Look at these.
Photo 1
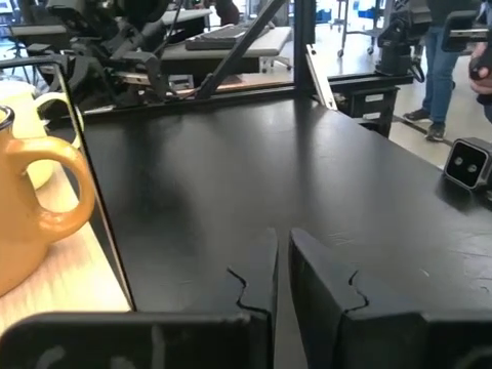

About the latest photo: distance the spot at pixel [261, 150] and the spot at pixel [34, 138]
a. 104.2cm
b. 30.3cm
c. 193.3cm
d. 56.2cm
b.
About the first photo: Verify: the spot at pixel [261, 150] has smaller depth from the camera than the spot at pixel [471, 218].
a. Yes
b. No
b.
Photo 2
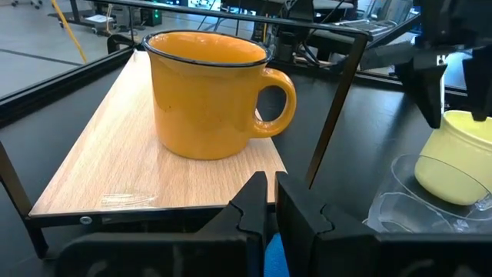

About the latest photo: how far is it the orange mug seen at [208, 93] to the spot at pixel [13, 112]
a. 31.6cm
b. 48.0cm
a.
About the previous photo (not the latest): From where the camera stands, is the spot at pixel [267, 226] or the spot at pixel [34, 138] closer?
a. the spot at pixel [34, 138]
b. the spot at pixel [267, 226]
a.
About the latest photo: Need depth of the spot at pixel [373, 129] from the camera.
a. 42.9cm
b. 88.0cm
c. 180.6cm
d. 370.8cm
a.
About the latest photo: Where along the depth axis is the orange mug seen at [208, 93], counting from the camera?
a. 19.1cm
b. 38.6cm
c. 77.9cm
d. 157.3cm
a.
